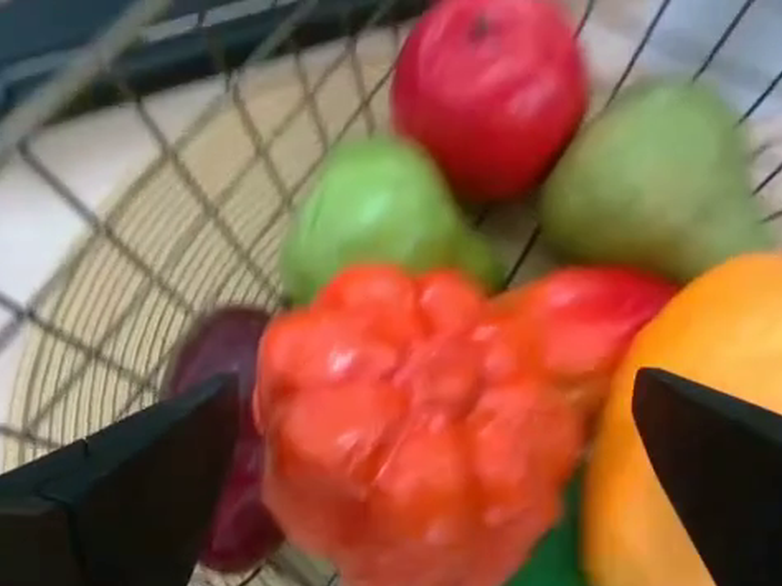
Input: Hey, is the point near (490, 75) within 350 mm of your fingertips right now? Yes or no?
Output: yes
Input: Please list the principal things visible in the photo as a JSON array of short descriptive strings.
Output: ["wire basket", "lobed orange-red item", "round red item", "bright green item", "dull green pear-shaped item", "yellow-orange item", "dark purple-red item", "black gripper fingers"]
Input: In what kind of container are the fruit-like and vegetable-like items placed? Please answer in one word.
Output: Basket
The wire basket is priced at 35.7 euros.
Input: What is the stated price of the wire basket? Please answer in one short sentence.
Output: The stated price of the wire basket is 35.7 euros.
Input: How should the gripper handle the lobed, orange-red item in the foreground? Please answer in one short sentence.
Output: It should close gently and evenly on opposite sides of the item, avoiding excessive force.
